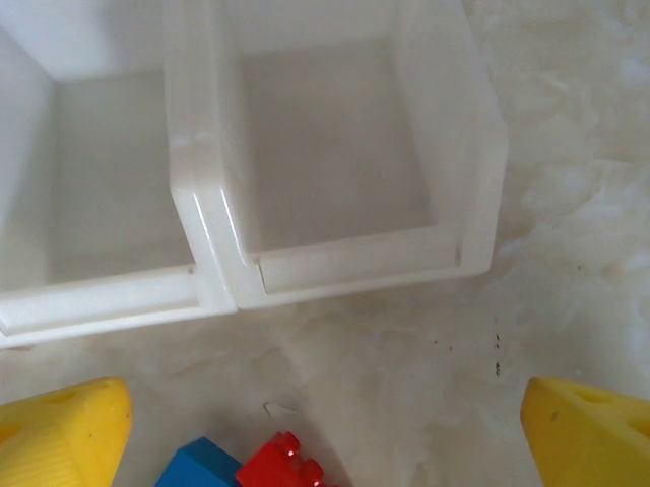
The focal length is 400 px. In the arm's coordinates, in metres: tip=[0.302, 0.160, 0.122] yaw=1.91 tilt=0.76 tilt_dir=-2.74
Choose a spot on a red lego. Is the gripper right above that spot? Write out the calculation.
Red lego: pixel (276, 466)
Where the gripper would land: (340, 385)
Gap right in the picture ~ -0.027 m
Gap up in the picture ~ -0.031 m
Picture right, in the arm's axes = (cos(yaw), sin(yaw)) = (cos(1.91), sin(1.91)) = (-0.333, 0.943)
Picture up, in the arm's axes = (-sin(yaw), cos(yaw)) = (-0.943, -0.333)
Move = gap right * picture right + gap up * picture up = -0.027 * (-0.333, 0.943) + (-0.031) * (-0.943, -0.333) = (0.038, -0.015) m
New position = tip + move = (0.302, 0.160) + (0.038, -0.015) = (0.340, 0.145) m
Length of the move = sqrt(0.038**2 + (-0.015)**2) = 0.041 m
Lined up (within 0.02 m)? 0.041 >= 0.02, so no
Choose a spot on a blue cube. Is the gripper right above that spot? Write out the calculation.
Blue cube: pixel (199, 466)
Where the gripper would land: (340, 385)
Gap right in the picture ~ -0.059 m
Gap up in the picture ~ -0.031 m
Picture right, in the arm's axes = (cos(yaw), sin(yaw)) = (cos(1.91), sin(1.91)) = (-0.333, 0.943)
Picture up, in the arm's axes = (-sin(yaw), cos(yaw)) = (-0.943, -0.333)
Move = gap right * picture right + gap up * picture up = -0.059 * (-0.333, 0.943) + (-0.031) * (-0.943, -0.333) = (0.049, -0.045) m
New position = tip + move = (0.302, 0.160) + (0.049, -0.045) = (0.351, 0.115) m
Length of the move = sqrt(0.049**2 + (-0.045)**2) = 0.067 m
Lined up (within 0.02 m)? 0.067 >= 0.02, so no
